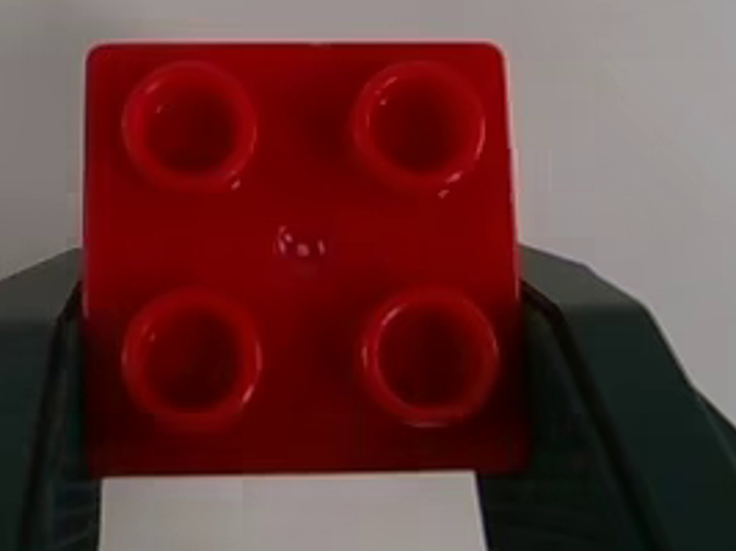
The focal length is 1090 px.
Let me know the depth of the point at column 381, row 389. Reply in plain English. The point at column 381, row 389 lies at roughly 78 mm from the camera.
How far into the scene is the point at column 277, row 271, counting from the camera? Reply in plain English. The picture puts the point at column 277, row 271 at a depth of 80 mm.
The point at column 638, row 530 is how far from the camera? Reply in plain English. From where the picture was taken, the point at column 638, row 530 is about 65 mm away.
